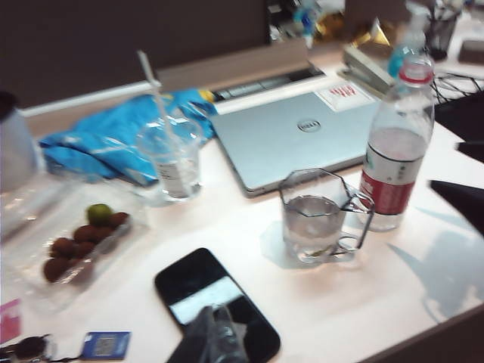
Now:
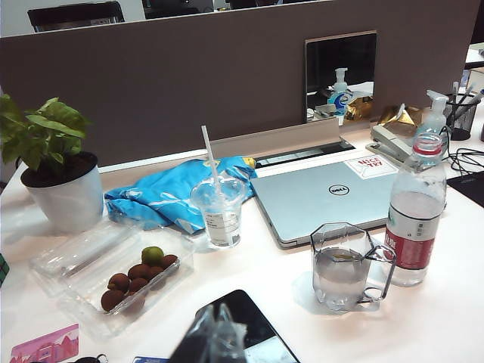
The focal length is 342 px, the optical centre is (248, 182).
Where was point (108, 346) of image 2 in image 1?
[55, 322]
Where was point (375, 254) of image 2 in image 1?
[351, 204]
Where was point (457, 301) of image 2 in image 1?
[434, 243]
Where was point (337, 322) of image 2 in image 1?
[310, 276]
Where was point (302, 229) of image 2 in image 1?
[270, 174]
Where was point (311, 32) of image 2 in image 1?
out of view
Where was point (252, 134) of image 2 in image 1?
[210, 61]
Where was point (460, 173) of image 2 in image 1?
[438, 101]
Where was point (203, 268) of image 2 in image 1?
[160, 224]
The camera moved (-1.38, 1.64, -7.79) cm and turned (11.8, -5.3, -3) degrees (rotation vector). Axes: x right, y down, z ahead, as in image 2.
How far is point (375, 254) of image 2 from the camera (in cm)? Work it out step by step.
In image 1: (351, 204)
Lens distortion: small
With the camera's turn undone = (351, 204) rotated by (-11.8, 5.3, 3) degrees = (388, 285)
Parallax in y = 285 - 254 = 31 px
Pixels from centre = 285 - 182 = 103 px
Depth = (focal length * move down - pixels from centre * move ahead) / parallax = (342 * 1.64 - 103 * (-7.79)) / 31 = (560.88 - (-802.37)) / 31 = 1363.25 / 31 = 44.0 cm
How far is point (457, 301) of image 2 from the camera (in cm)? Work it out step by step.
In image 1: (434, 243)
Lens distortion: small
With the camera's turn undone = (434, 243) rotated by (-11.8, 5.3, 3) degrees = (486, 338)
Parallax in y = 338 - 301 = 37 px
Pixels from centre = 338 - 182 = 156 px
Depth = (focal length * move down - pixels from centre * move ahead) / parallax = (342 * 1.64 - 156 * (-7.79)) / 37 = (560.88 - (-1215.24)) / 37 = 1776.12 / 37 = 48.0 cm
